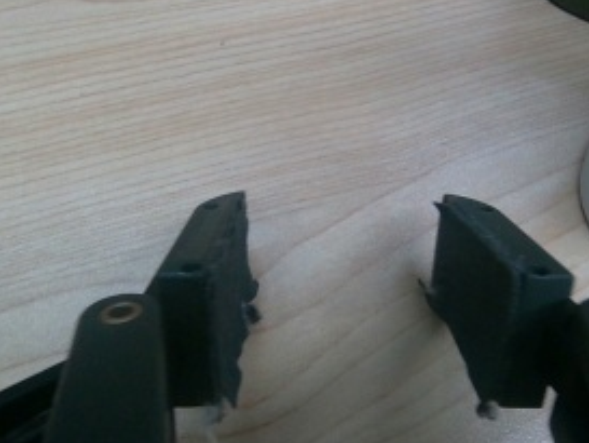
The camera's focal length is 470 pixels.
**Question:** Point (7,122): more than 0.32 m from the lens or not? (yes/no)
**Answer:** no

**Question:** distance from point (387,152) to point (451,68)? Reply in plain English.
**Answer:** The estimated distance from point (451,68) to point (387,152) is 0.037 m.

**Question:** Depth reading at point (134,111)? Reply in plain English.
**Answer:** Point (134,111) has a depth from the camera of 0.130 m.

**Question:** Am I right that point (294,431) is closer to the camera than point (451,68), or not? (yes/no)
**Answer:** yes

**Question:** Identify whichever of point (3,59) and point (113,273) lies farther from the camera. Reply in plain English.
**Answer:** Seen from the camera, of point (3,59) and point (113,273) the further one is point (3,59).

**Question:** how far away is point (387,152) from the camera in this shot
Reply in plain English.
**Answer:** From the lens, point (387,152) is about 0.124 m away.

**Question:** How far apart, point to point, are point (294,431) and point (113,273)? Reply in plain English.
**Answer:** Measured in 3D, the distance from point (294,431) to point (113,273) is 0.054 m.

